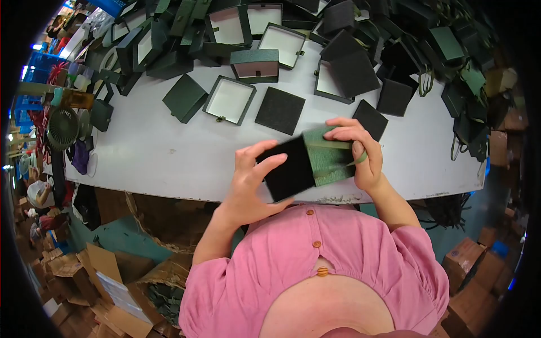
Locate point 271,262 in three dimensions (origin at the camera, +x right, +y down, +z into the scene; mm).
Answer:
(2, 127, 213)

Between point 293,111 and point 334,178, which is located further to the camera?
point 293,111

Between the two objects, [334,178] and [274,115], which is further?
[274,115]

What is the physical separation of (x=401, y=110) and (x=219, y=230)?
1.585ft

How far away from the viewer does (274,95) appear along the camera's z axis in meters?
0.338

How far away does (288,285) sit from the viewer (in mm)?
180

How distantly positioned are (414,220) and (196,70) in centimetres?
62.2

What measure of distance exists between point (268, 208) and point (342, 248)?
0.131 metres

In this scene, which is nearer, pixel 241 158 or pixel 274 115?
pixel 241 158

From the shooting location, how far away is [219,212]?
0.288 m

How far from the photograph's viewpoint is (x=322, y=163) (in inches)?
10.57

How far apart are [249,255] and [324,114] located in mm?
313

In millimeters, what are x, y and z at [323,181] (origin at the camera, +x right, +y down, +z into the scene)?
(85, 19, 269)

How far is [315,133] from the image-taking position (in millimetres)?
269

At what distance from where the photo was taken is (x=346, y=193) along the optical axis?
0.371m

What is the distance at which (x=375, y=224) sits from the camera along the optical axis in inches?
9.54

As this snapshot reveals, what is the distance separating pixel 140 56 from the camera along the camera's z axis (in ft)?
0.825

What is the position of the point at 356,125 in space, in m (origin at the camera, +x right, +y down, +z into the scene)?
(0.138, -0.070, 0.246)

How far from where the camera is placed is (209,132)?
365 mm

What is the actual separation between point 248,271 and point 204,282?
0.074 meters

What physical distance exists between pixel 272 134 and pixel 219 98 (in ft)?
0.483
